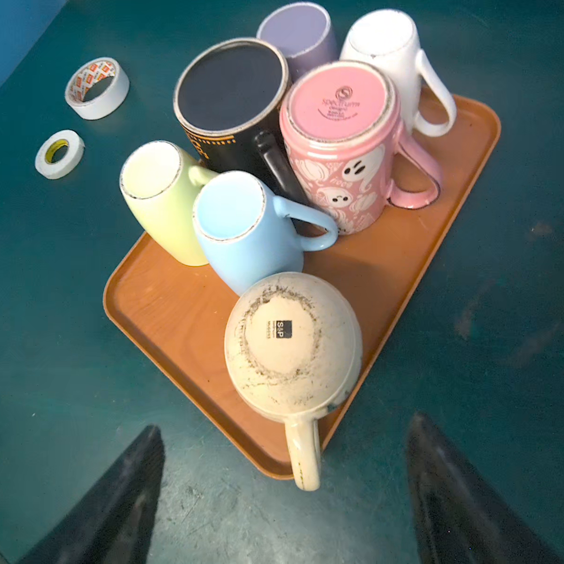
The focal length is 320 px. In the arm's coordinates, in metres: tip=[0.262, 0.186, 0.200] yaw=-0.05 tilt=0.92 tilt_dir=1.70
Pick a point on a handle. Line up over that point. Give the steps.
Handle: pixel (301, 431)
Spot straight below the gripper: (310, 432)
Offset right in the picture ≈ -0.005 m
Offset up in the picture ≈ 0.001 m
Picture right, in the arm's axes = (cos(yaw), sin(yaw)) = (cos(-0.05), sin(-0.05)) = (0.999, -0.050)
Picture up, in the arm's axes = (-sin(yaw), cos(yaw)) = (0.050, 0.999)
Move = offset right · picture right + offset up · picture up = -0.005 · (0.999, -0.050) + 0.001 · (0.050, 0.999) = (-0.005, 0.001) m
New position = tip + move = (0.262, 0.186) + (-0.005, 0.001) = (0.257, 0.187) m
Distance to move = √((-0.005)² + 0.001²) = 0.005 m
Lined up before the move (within 0.02 m)? 0.005 < 0.02, so yes
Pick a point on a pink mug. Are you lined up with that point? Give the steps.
Pink mug: pixel (339, 120)
Spot straight below the gripper: (310, 432)
Offset right in the picture ≈ 0.035 m
Offset up in the picture ≈ 0.186 m
Picture right, in the arm's axes = (cos(yaw), sin(yaw)) = (cos(-0.05), sin(-0.05)) = (0.999, -0.050)
Picture up, in the arm's axes = (-sin(yaw), cos(yaw)) = (0.050, 0.999)
Move = offset right · picture right + offset up · picture up = 0.035 · (0.999, -0.050) + 0.186 · (0.050, 0.999) = (0.044, 0.184) m
New position = tip + move = (0.262, 0.186) + (0.044, 0.184) = (0.306, 0.370) m
Distance to move = √(0.044² + 0.184²) = 0.189 m
Lined up (within 0.02 m)? 0.189 ≥ 0.02, so no
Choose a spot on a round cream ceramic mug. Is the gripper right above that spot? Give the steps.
Round cream ceramic mug: pixel (292, 330)
Spot straight below the gripper: (310, 432)
Offset right in the picture ≈ -0.007 m
Offset up in the picture ≈ 0.056 m
Picture right, in the arm's axes = (cos(yaw), sin(yaw)) = (cos(-0.05), sin(-0.05)) = (0.999, -0.050)
Picture up, in the arm's axes = (-sin(yaw), cos(yaw)) = (0.050, 0.999)
Move = offset right · picture right + offset up · picture up = -0.007 · (0.999, -0.050) + 0.056 · (0.050, 0.999) = (-0.004, 0.056) m
New position = tip + move = (0.262, 0.186) + (-0.004, 0.056) = (0.258, 0.242) m
Distance to move = √((-0.004)² + 0.056²) = 0.056 m
Lined up (within 0.02 m)? 0.056 ≥ 0.02, so no
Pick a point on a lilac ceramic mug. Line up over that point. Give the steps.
Lilac ceramic mug: pixel (295, 28)
Spot straight below the gripper: (310, 432)
Offset right in the picture ≈ 0.005 m, after correcting for the viewing angle (in raw pixels, the point is left of the landing spot)
Offset up in the picture ≈ 0.325 m
Picture right, in the arm's axes = (cos(yaw), sin(yaw)) = (cos(-0.05), sin(-0.05)) = (0.999, -0.050)
Picture up, in the arm's axes = (-sin(yaw), cos(yaw)) = (0.050, 0.999)
Move = offset right · picture right + offset up · picture up = 0.005 · (0.999, -0.050) + 0.325 · (0.050, 0.999) = (0.021, 0.324) m
New position = tip + move = (0.262, 0.186) + (0.021, 0.324) = (0.283, 0.510) m
Distance to move = √(0.021² + 0.324²) = 0.325 m
Lined up before the move (within 0.02 m)? 0.325 ≥ 0.02, so no
